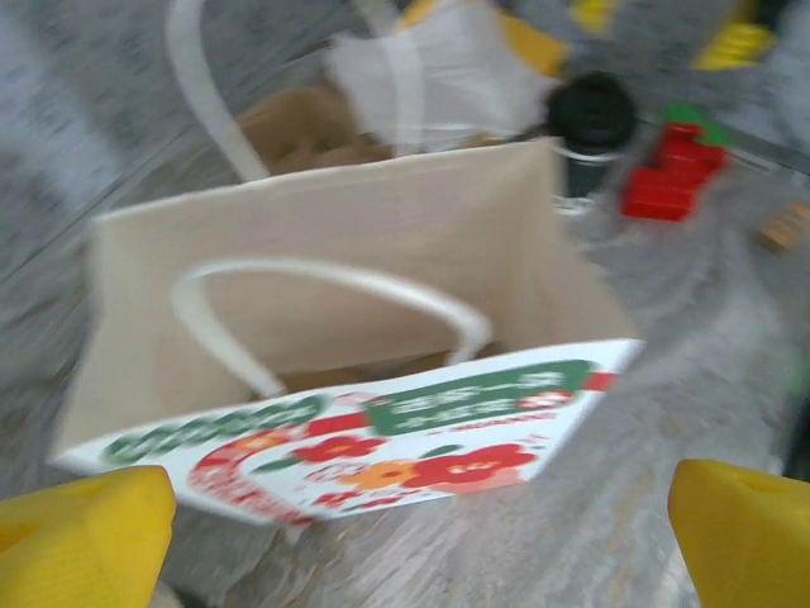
> Which direction, right or left, takes the gripper farther from the bag located at 473,430?
left
> Holding the camera still, in which sideways direction must the black lid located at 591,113 be moved to be centred in the image?
left
> Does a 80 millimetres forward stroke of the gripper carry the fingertips past the bag located at 473,430? Return a boolean.
false
> Tell me if the black lid is up or down from the bag located at 473,430 in this photo.
up
> Look at the black lid. Is the bag located at 473,430 closer to the camera than that, or farther?
closer
